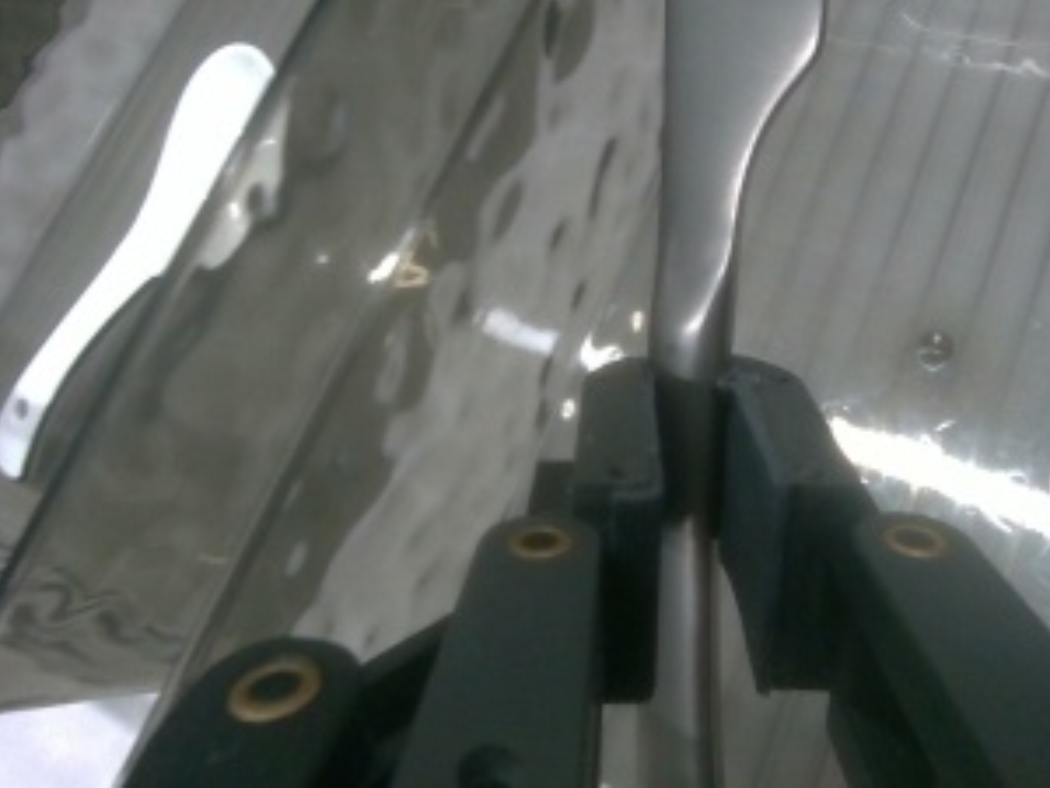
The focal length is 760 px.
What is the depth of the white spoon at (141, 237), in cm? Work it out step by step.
Real span ≈ 13.4 cm
Endpoints: (6, 474), (251, 46)
Span in pixels = √((251 − 6)² + (474 − 46)²) = 493 px
Distance from the camera = focal length × real span ÷ span in pixels = 760 × 13.4 ÷ 493 = 20.7 cm
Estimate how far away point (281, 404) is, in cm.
15.2
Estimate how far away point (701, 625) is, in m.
0.09
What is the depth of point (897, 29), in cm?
18.9
